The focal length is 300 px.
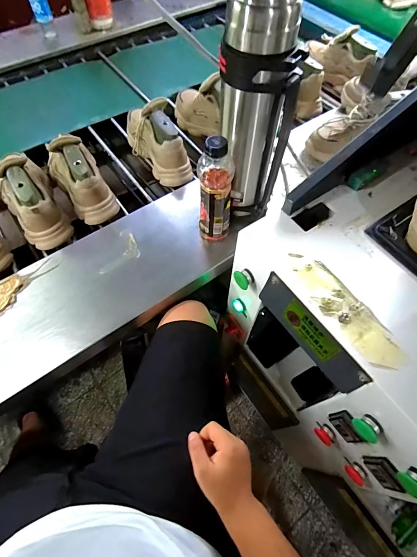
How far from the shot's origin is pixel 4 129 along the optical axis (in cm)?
98.6

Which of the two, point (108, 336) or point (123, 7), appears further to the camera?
point (123, 7)

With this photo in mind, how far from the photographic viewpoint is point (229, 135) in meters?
0.553

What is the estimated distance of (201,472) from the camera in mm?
404

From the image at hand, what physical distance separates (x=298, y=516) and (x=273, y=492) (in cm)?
9.9

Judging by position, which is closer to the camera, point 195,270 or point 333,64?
point 195,270

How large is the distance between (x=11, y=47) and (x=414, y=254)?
1387mm

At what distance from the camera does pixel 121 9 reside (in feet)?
3.689

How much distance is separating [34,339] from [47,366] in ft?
0.204

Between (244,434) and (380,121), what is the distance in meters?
1.056

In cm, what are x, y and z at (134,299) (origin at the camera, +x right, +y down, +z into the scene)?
(-14.9, 4.1, 60.7)

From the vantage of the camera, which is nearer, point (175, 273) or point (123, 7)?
point (175, 273)

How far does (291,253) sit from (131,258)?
0.341 metres

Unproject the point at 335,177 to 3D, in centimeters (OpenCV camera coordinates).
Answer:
(24.0, -19.1, 57.2)

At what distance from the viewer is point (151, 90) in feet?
3.619

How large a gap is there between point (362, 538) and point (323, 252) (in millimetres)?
1063

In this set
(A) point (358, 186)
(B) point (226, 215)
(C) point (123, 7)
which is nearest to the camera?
(A) point (358, 186)

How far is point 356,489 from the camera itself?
0.702 metres

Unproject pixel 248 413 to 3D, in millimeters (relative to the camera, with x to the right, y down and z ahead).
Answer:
(151, 514, 1155)

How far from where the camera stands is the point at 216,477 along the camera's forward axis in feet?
1.307

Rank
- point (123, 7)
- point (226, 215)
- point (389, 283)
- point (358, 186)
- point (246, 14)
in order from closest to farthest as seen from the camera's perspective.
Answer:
point (246, 14)
point (389, 283)
point (358, 186)
point (226, 215)
point (123, 7)

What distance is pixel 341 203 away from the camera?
0.548 metres

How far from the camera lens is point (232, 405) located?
1169mm
